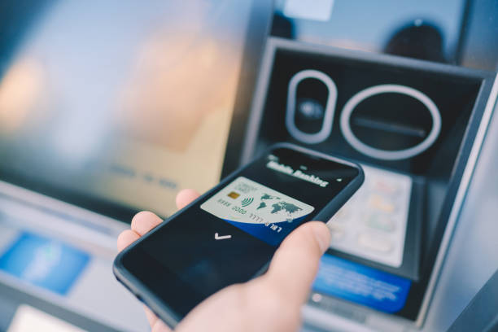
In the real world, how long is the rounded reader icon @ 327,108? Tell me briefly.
Around 7.5 cm, longest side.
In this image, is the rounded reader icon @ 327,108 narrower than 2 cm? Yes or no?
no
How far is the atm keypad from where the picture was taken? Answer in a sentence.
I'd say 43.0 cm.
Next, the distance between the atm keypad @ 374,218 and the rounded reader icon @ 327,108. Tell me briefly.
approx 11.6 cm
